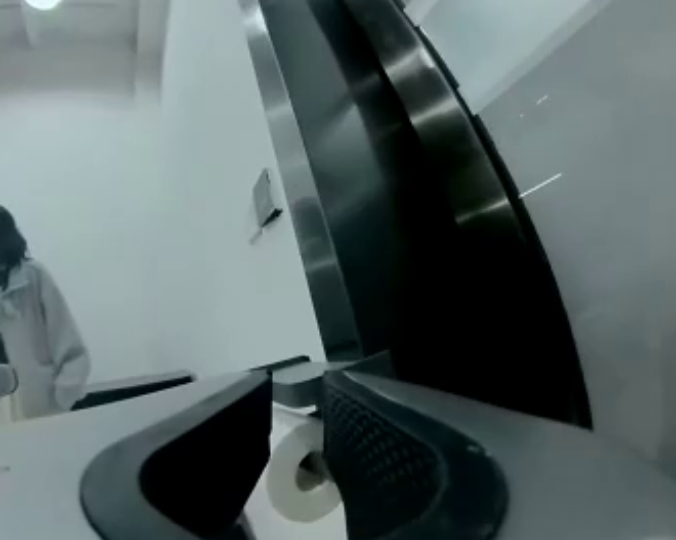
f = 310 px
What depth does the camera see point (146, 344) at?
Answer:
approx. 9.4 feet
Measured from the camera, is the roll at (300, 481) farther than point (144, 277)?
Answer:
no
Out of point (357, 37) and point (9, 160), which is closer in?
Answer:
point (357, 37)
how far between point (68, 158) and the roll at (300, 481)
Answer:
approx. 14.5 feet
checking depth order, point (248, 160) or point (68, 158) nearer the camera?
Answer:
point (248, 160)
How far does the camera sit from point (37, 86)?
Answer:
approx. 8.6 feet
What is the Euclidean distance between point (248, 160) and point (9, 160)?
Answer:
approx. 14.0 feet
